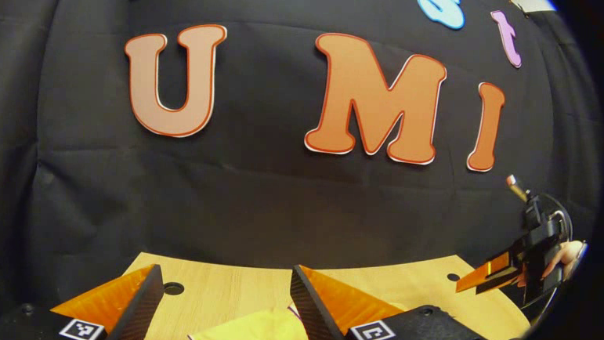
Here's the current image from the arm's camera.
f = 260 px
point (113, 294) z distance from camera: 8.4 cm.
point (207, 338) depth: 36.0 cm.
depth of point (278, 225): 66.3 cm.
point (59, 5)/point (306, 278) farther from lens: Point (59, 5).
lens-to-point (172, 127) distance: 55.9 cm.
point (356, 162) depth: 63.0 cm.
